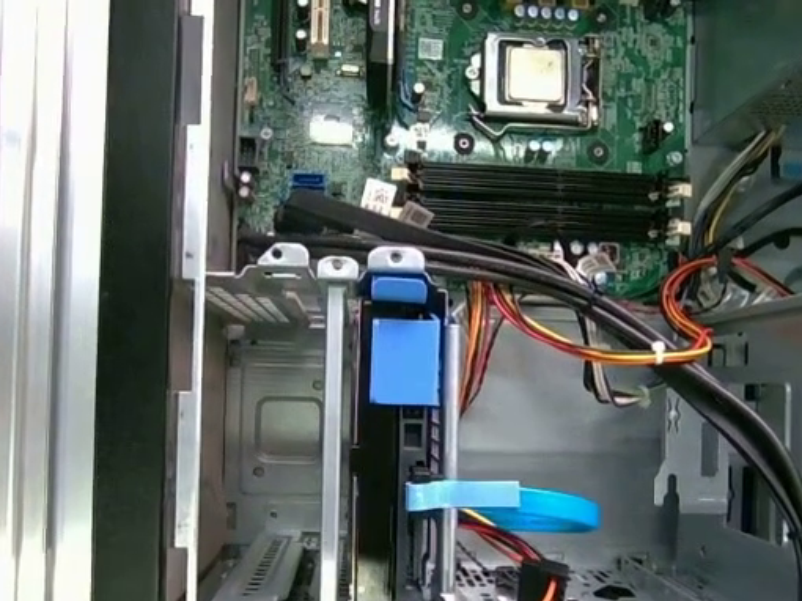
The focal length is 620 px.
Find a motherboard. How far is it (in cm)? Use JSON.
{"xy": [526, 125], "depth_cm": 33.7}
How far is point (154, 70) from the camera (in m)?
0.170
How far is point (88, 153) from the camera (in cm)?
33.7
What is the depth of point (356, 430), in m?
0.194
